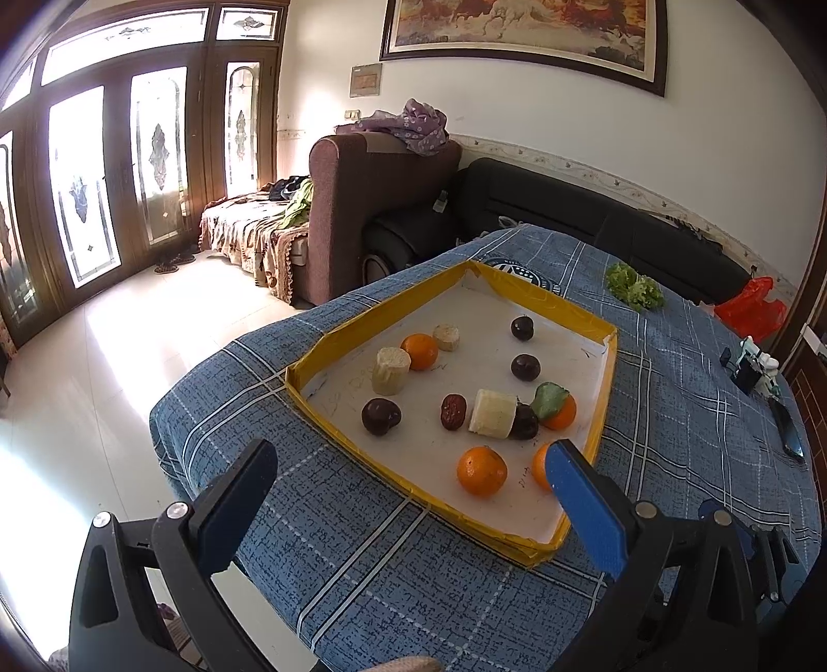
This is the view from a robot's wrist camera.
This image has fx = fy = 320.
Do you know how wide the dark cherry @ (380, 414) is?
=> 1.1 inches
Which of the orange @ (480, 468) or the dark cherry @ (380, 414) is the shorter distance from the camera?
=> the orange
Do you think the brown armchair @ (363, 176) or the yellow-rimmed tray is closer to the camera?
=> the yellow-rimmed tray
